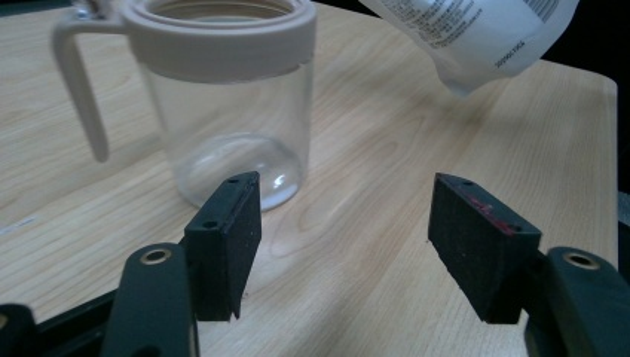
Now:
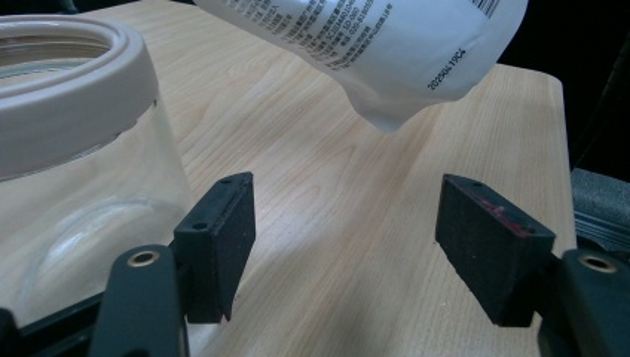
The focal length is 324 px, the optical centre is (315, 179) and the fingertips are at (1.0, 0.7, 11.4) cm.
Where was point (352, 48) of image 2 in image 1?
[452, 34]
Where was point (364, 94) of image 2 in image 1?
[450, 67]
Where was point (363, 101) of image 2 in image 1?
[447, 73]
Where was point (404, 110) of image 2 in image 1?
[475, 82]
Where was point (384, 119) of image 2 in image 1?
[459, 87]
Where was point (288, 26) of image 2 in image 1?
[416, 16]
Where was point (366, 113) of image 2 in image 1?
[447, 81]
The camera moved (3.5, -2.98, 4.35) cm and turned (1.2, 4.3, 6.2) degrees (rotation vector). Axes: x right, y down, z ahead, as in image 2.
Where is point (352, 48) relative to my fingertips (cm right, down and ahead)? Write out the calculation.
In image 1: (452, 34)
Lens distortion: small
Corrected for the turn = (452, 34) rotated by (-1.2, -4.3, -6.2) degrees = (408, 34)
Disparity in x = 408 - 352 = 56 px
Pixels from centre = 408 - 315 = 93 px
Depth = (focal length × move right - pixels from centre × move ahead) / disparity = (324 × 3.5 - 93 × 4.35) / 56 = (1134 - 404.55) / 56 = 729.45 / 56 = 13.0 cm
Right of the camera = (x - centre x) × depth / focal length = (352 - 315) × 13.0 / 324 = 1.5 cm
Down from the camera = (y - centre y) × depth / focal length = (48 - 179) × 13.0 / 324 = -5.3 cm
Offset = (right, down, depth) - fingertips = (1.5, -5.3, 13.0) - (1.0, 0.7, 11.4) = (0.5, -6.0, 1.6) cm
Between the fingers? no
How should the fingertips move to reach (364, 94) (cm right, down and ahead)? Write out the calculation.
In image 1: (450, 67)
Lens distortion: small
Corrected for the turn = (450, 67) rotated by (-1.2, -4.3, -6.2) degrees = (410, 65)
Disparity in x = 410 - 364 = 46 px
Pixels from centre = 410 - 315 = 95 px
Depth = (focal length × move right - pixels from centre × move ahead) / disparity = (324 × 3.5 - 95 × 4.35) / 46 = (1134 - 413.25) / 46 = 720.75 / 46 = 15.7 cm
Right of the camera = (x - centre x) × depth / focal length = (364 - 315) × 15.7 / 324 = 2.4 cm
Down from the camera = (y - centre y) × depth / focal length = (94 - 179) × 15.7 / 324 = -4.1 cm
Offset = (right, down, depth) - fingertips = (2.4, -4.1, 15.7) - (1.0, 0.7, 11.4) = (1.4, -4.8, 4.3) cm
Between the fingers? no
